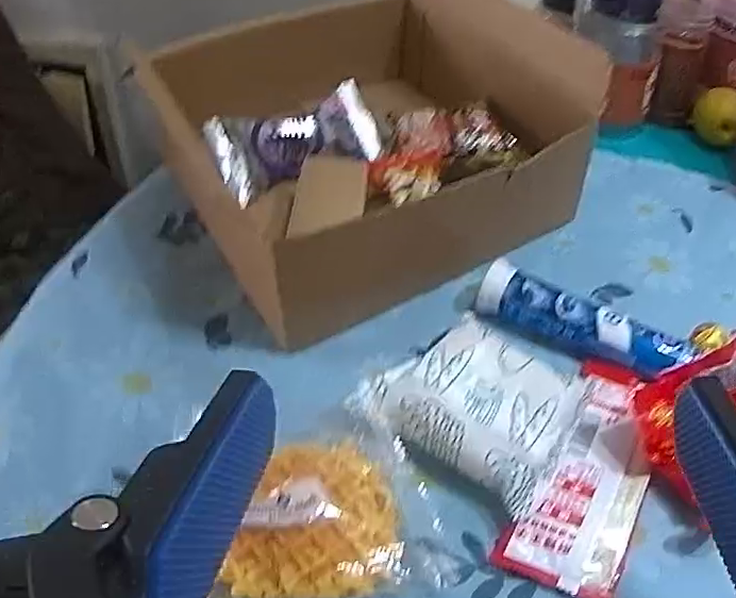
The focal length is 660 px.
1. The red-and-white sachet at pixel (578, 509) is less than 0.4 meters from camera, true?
Yes
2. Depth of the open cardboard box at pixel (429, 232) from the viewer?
The open cardboard box at pixel (429, 232) lies at roughly 0.355 meters from the camera.
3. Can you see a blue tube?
Yes
